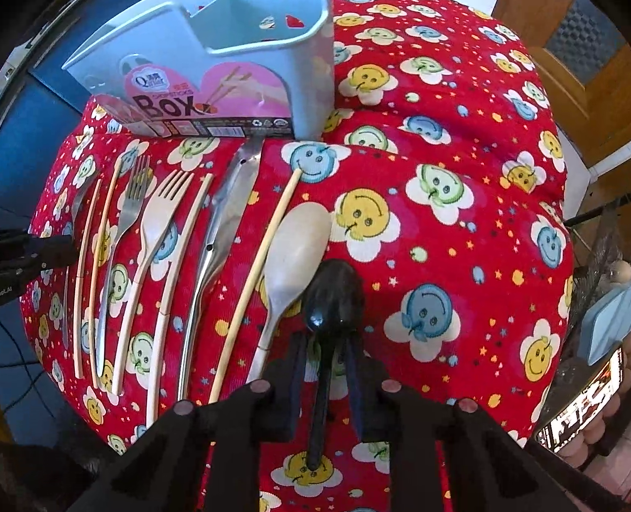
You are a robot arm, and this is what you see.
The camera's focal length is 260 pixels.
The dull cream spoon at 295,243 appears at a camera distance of 13 centimeters.
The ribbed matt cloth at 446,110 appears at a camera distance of 14 centimeters.
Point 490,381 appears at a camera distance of 11 centimeters.
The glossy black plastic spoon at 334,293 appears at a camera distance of 11 centimeters.
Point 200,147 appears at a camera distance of 15 centimeters.
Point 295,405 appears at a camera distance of 7 centimeters.
